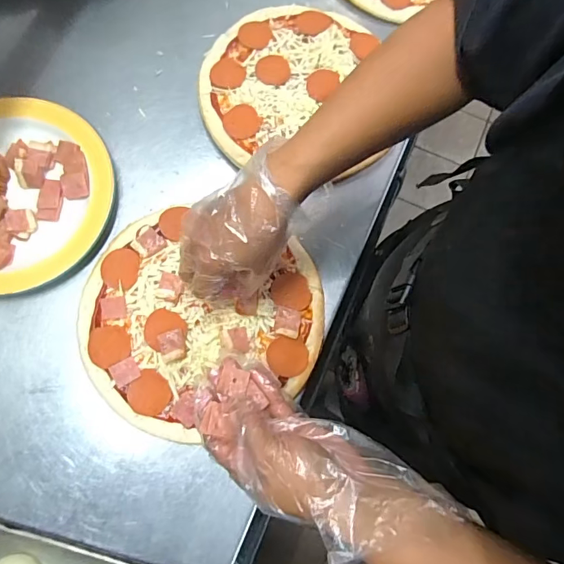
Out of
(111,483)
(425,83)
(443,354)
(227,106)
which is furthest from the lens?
(227,106)

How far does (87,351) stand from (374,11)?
0.586 m

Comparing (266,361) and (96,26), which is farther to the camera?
(96,26)

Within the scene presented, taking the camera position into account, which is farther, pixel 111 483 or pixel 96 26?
pixel 96 26

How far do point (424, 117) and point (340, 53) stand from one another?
0.848ft

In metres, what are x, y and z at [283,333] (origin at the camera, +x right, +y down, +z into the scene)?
(-0.001, 0.053, 0.475)

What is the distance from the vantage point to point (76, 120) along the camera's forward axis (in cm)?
51.4

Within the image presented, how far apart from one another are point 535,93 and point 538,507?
0.230 meters

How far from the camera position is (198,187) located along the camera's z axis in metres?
0.529

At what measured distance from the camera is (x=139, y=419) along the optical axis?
451mm

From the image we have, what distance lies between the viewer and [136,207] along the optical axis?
51.4 cm

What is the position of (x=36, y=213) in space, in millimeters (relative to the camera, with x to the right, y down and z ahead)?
(-291, -82, 493)

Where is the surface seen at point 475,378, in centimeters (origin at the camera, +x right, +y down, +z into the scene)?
(11.4, 5.6, 27.6)

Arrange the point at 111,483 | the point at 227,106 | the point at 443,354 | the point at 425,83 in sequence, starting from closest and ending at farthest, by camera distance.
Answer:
1. the point at 443,354
2. the point at 425,83
3. the point at 111,483
4. the point at 227,106

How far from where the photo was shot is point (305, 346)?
1.588 feet

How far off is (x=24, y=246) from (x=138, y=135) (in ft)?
0.632

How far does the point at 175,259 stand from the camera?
0.485m

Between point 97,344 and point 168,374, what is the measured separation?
8.4cm

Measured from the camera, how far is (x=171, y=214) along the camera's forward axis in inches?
19.67

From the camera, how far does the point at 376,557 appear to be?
0.308 metres

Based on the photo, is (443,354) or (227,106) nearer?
(443,354)

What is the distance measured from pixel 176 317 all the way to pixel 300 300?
0.137 metres

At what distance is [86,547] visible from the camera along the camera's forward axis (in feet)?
1.432
